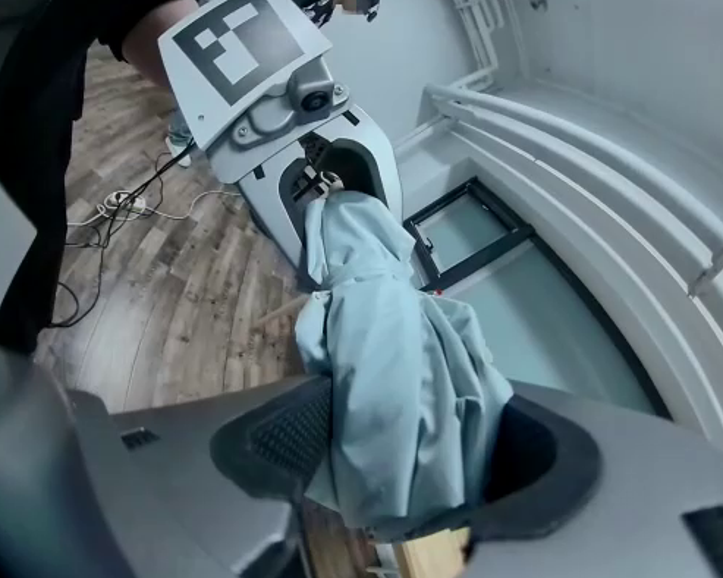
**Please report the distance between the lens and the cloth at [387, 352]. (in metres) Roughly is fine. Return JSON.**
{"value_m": 0.1}

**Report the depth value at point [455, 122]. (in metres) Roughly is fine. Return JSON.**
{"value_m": 1.9}

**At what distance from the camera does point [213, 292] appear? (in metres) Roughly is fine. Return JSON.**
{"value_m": 1.1}

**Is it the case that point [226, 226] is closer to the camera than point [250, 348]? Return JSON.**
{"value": false}

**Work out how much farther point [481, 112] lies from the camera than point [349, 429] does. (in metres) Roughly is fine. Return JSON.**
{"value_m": 1.3}

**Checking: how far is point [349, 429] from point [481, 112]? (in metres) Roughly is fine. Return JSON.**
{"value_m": 2.2}

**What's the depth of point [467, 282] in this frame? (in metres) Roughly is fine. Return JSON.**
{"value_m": 1.6}

